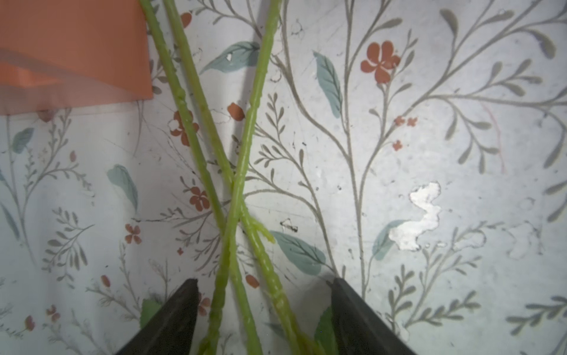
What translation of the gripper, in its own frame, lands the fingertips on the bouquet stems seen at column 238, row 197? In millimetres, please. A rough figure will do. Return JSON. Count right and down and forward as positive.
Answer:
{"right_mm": -16, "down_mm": -35, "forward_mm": 21}
